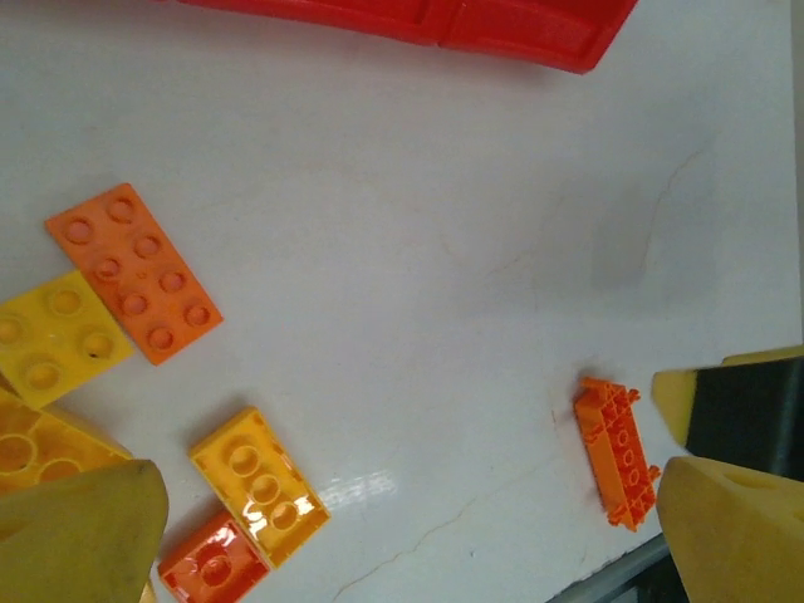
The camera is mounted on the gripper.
Which way, left or right, should the view swing so the shot moves off the yellow-orange brick at pixel (x=260, y=484) and onto the orange flat eight-stud brick at pixel (x=132, y=289)?
left
To move the yellow four-stud brick at pixel (x=50, y=339) onto the spot of the yellow-orange brick at pixel (x=260, y=484) by the shortest path, which way does it go in the image, left or right?
right
